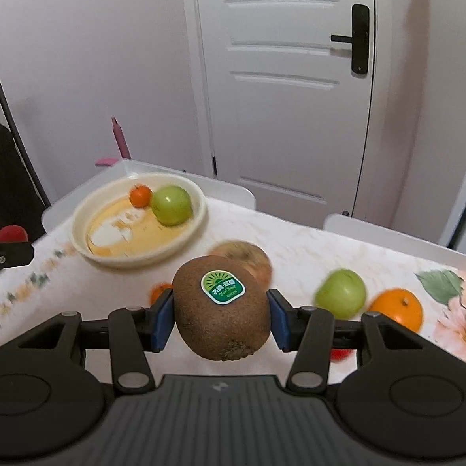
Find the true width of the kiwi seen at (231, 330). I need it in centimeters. 4.0
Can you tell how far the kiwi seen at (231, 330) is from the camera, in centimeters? 11.4
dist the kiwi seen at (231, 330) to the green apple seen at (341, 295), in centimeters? 18.1
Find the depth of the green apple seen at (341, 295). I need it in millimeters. 256
